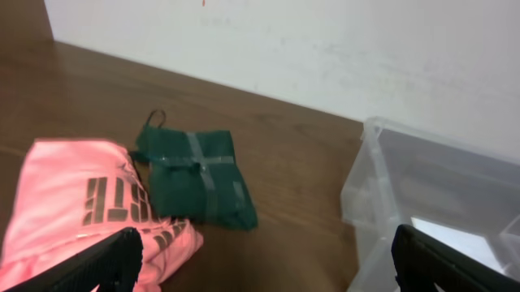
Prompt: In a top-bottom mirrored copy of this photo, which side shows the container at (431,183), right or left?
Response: Right.

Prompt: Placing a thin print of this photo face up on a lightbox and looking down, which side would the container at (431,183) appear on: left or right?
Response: Right.

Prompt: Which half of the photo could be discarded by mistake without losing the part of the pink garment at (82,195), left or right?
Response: Right.

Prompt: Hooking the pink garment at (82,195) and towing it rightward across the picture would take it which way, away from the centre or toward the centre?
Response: Toward the centre.

